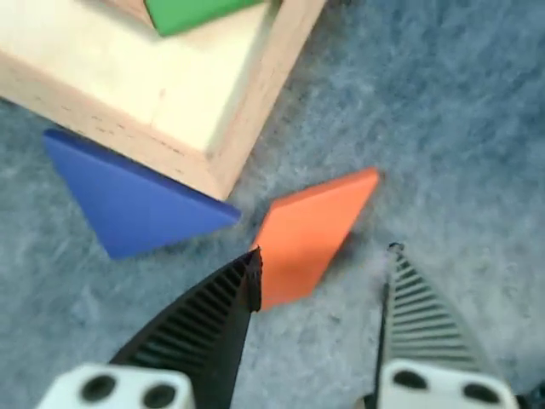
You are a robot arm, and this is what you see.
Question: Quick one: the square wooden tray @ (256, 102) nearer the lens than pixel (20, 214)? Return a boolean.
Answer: true

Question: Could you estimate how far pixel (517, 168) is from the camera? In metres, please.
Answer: about 0.12 metres

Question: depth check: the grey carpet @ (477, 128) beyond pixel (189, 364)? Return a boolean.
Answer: true

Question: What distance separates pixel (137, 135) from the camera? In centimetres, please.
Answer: about 11 centimetres

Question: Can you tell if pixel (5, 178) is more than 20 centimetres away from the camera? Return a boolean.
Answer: false

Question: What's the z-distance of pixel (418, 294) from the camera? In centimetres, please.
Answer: about 10 centimetres

